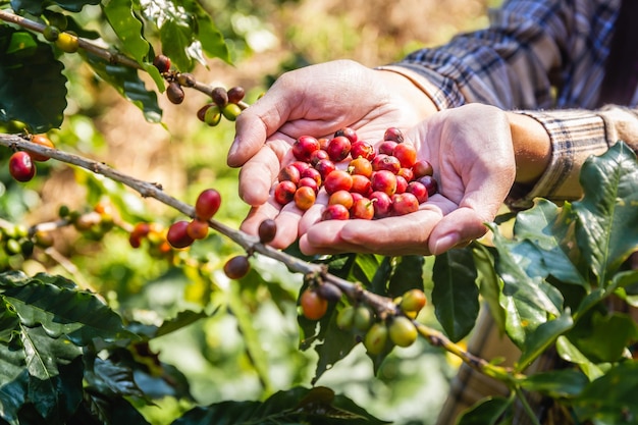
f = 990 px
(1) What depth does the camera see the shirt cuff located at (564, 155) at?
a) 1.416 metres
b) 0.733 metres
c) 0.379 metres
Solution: b)
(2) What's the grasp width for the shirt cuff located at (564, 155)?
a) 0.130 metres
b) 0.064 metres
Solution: b)
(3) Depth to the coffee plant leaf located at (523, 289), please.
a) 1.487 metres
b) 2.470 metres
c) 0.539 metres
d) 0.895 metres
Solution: c)
